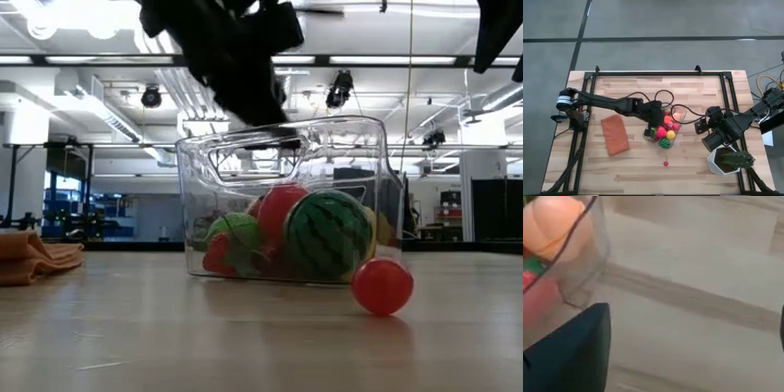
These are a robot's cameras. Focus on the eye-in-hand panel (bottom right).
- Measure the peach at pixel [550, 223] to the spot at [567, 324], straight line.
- Approximately 20.6 cm
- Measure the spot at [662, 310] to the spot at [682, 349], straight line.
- Approximately 3.4 cm
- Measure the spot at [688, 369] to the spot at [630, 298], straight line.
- Approximately 7.2 cm
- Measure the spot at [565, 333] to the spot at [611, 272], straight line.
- Approximately 23.6 cm
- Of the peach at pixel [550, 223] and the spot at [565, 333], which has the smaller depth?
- The spot at [565, 333]
